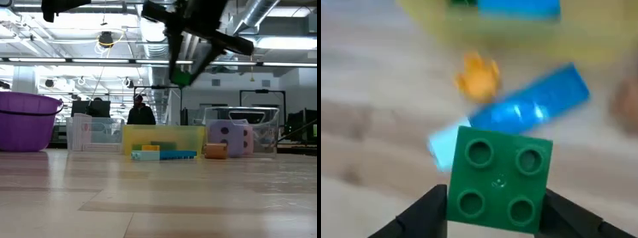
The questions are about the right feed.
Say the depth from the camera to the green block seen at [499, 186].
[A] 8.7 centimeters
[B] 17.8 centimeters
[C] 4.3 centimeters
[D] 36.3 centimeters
[A] 8.7 centimeters
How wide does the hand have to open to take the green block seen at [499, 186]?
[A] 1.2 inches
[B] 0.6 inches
[A] 1.2 inches
